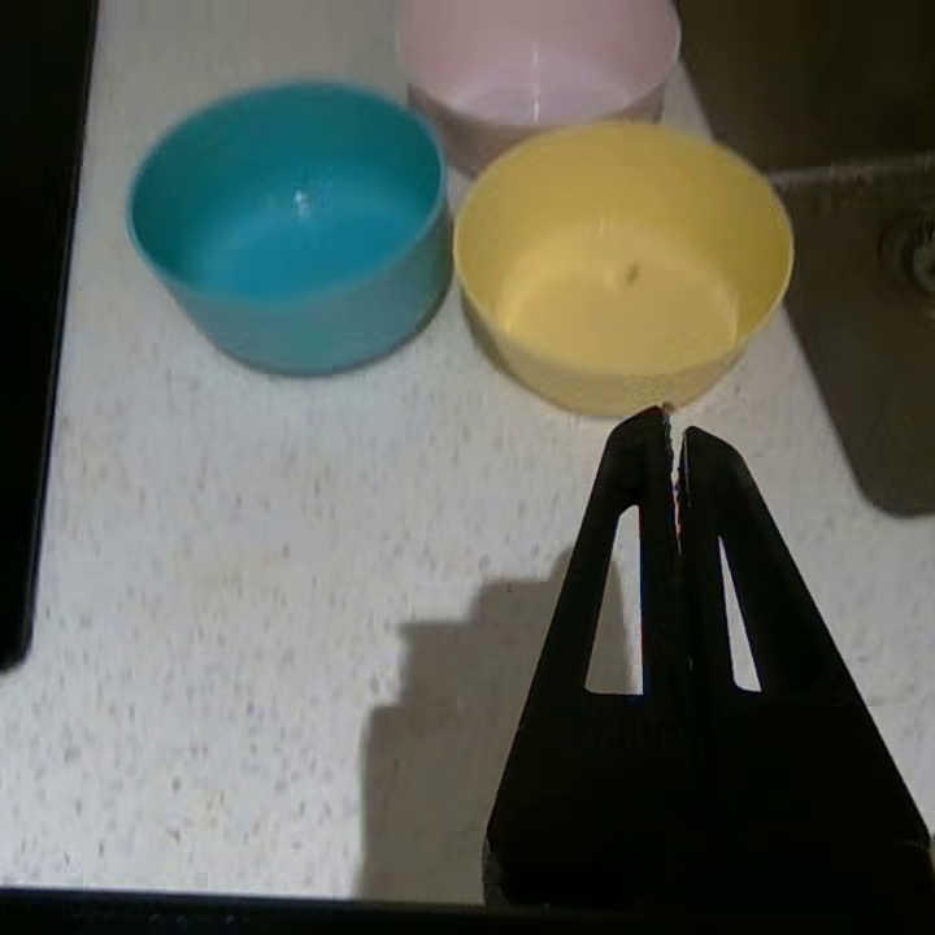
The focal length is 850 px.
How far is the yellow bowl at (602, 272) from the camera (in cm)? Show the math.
Physical size ≈ 11.7 cm
Opposite edges: (519, 381), (707, 139)
Size in pixels = sqrt((707 - 519)^2 + (381 - 139)^2) = 306 px
Depth = focal length * physical size / size in pixels = 850 * 11.7 / 306 = 32.5 cm
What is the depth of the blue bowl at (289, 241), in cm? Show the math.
Physical size ≈ 11.5 cm
Opposite edges: (279, 85), (298, 375)
Size in pixels = sqrt((298 - 279)^2 + (375 - 85)^2) = 291 px
Depth = focal length * physical size / size in pixels = 850 * 11.5 / 291 = 33.6 cm
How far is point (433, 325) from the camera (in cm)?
33.7
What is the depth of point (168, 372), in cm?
32.1
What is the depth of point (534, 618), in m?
0.28
